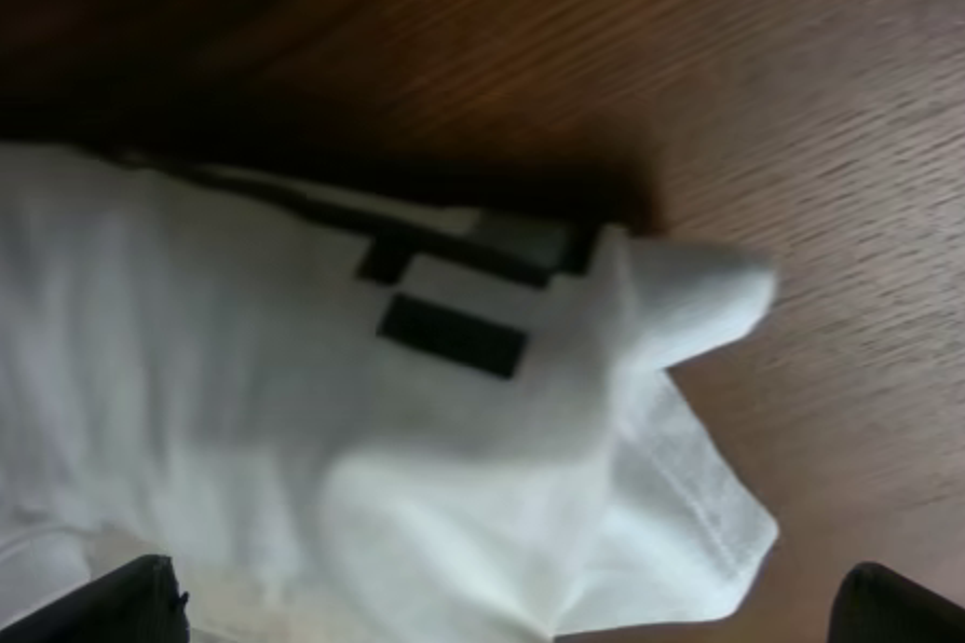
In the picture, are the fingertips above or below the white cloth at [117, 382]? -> below
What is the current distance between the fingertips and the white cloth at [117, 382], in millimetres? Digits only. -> 88
